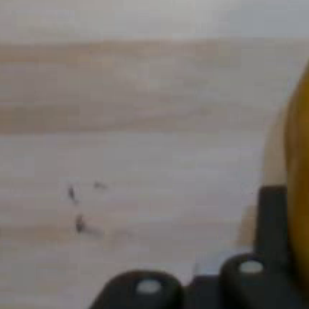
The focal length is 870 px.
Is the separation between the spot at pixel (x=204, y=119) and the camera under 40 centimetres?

yes

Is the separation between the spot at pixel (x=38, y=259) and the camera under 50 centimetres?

yes

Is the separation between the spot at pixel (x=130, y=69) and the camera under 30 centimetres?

yes

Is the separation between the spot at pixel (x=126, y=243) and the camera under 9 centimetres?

no

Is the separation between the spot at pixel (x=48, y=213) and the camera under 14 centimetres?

no

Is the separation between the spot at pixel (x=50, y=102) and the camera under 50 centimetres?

yes

